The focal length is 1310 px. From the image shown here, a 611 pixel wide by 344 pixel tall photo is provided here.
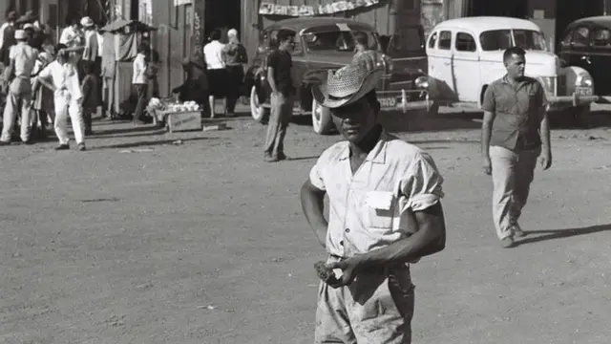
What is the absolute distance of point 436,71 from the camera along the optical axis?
2466 centimetres

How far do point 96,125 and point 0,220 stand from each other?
1041 centimetres

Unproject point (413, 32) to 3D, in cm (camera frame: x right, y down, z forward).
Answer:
(216, -279, 2609)

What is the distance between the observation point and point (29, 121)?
19.4m

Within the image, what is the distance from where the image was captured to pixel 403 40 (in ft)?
85.0

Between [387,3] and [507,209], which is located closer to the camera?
[507,209]

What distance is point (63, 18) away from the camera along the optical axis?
28.2 meters

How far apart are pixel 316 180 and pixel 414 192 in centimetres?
54

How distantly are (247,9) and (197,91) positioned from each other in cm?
502

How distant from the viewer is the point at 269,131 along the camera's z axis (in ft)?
56.4

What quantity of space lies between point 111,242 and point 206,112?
13.7 meters

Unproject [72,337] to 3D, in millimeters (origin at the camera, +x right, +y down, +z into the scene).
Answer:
(-1427, 1013, 7988)

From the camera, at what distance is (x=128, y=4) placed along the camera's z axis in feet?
87.5

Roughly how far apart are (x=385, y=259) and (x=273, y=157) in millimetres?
12599

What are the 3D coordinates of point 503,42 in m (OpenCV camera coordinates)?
(3.62, -2.36, 23.88)

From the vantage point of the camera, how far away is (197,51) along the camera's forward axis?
25.4 m

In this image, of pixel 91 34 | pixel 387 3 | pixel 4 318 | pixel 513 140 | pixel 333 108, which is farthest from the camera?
pixel 387 3

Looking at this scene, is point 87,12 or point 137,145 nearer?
point 137,145

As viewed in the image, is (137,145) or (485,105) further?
(137,145)

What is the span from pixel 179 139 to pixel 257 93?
3.43 metres

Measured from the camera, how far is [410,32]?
2620 centimetres

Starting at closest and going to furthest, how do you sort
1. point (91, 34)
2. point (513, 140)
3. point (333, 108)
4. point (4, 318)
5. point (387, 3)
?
point (333, 108) < point (4, 318) < point (513, 140) < point (91, 34) < point (387, 3)

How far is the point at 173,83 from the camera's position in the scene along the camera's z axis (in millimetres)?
25969
